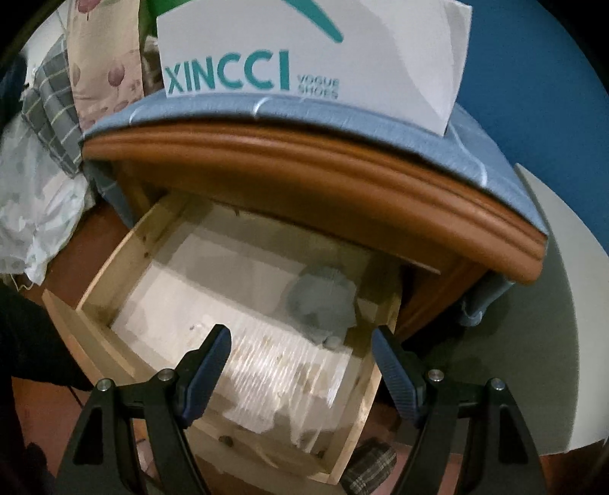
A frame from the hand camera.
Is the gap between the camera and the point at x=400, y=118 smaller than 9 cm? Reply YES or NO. NO
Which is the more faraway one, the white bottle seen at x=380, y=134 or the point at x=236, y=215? I don't see any white bottle in this image.
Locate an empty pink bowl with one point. I can't tell, because I don't see any empty pink bowl.
